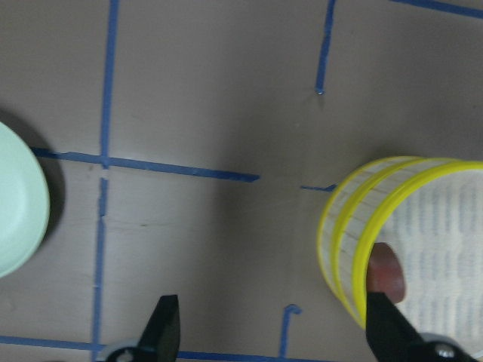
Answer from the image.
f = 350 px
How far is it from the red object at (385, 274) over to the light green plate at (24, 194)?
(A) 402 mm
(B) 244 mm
A
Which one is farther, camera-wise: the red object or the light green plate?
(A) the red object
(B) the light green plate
B
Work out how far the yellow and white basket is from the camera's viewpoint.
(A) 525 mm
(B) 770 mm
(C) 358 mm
C
